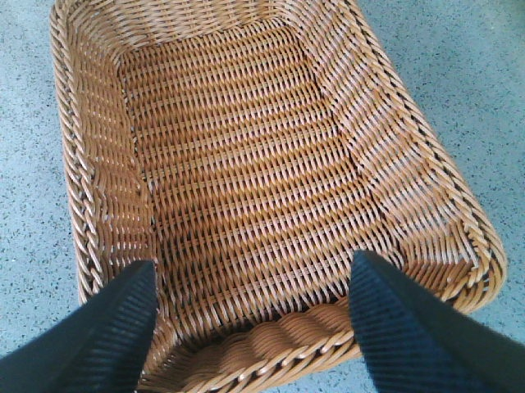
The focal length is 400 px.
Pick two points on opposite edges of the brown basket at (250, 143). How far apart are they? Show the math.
Actual span ≈ 24.6 cm
Opposite edges: (70, 205), (453, 163)
Span in the image = √((453 - 70)² + (205 - 163)²) = 385 px
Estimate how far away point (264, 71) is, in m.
0.366
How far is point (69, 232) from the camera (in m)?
0.312
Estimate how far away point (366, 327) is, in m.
0.106
